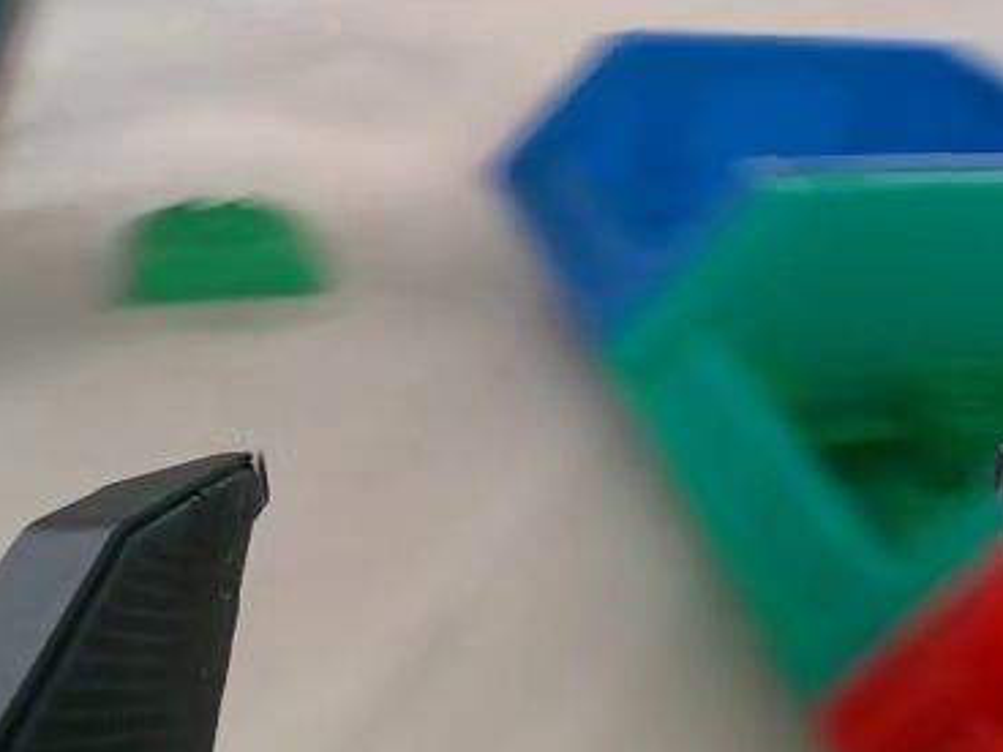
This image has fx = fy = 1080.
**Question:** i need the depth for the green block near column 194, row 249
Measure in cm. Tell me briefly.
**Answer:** Looks like 32 cm.

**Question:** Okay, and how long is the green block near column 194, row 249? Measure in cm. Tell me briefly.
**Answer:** It comes to about 5 cm.

